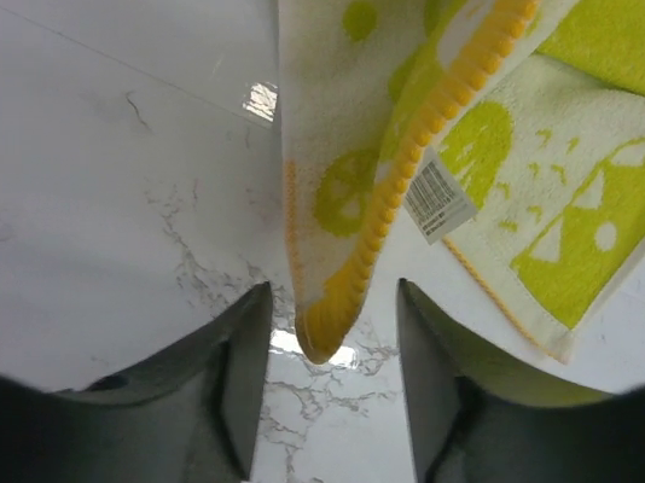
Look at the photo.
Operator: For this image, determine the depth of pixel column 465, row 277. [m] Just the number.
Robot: 0.205
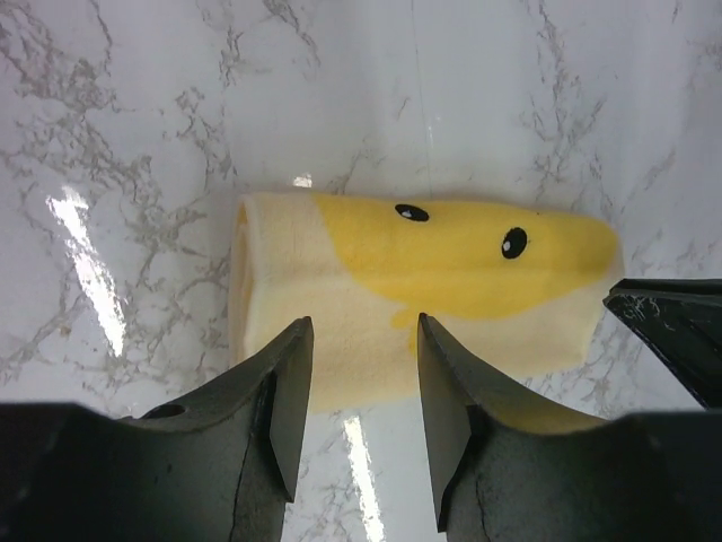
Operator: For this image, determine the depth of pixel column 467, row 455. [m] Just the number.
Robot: 0.077
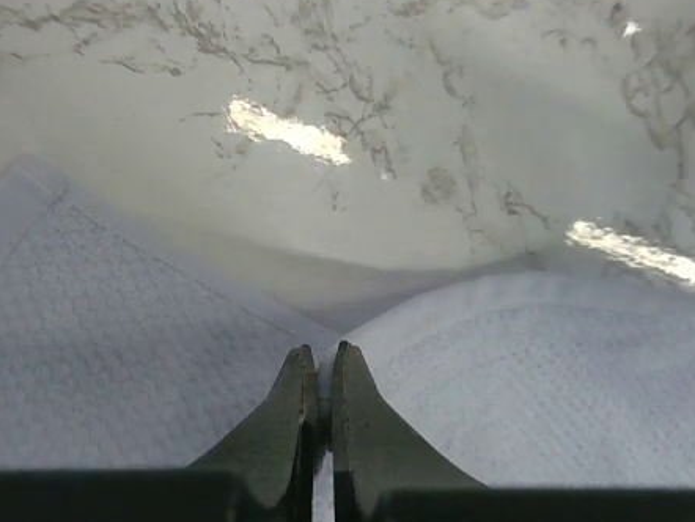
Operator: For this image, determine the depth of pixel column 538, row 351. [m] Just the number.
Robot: 0.228
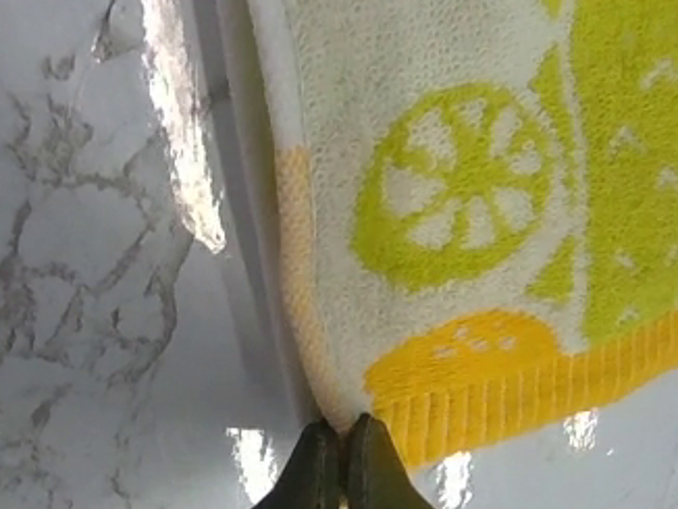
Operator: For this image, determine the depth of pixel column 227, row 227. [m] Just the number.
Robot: 0.127
